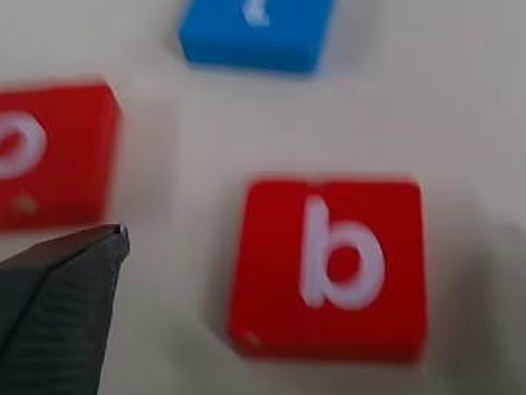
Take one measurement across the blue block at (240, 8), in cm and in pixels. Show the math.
Actual span ≈ 3.3 cm
Edge pixels: (191, 4), (329, 17)
Span in the image = √((329 − 191)² + (17 − 4)²) = 139 px
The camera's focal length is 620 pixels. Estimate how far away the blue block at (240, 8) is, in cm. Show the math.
Distance from the camera = focal length × actual span / span in the image = 620 × 3.3 / 139 = 14.7 cm
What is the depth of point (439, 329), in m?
0.11
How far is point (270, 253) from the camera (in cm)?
10.9
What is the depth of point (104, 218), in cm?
12.4
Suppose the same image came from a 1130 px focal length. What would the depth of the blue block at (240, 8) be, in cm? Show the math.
Distance from the camera = focal length × actual span / span in the image = 1130 × 3.3 / 139 = 26.8 cm
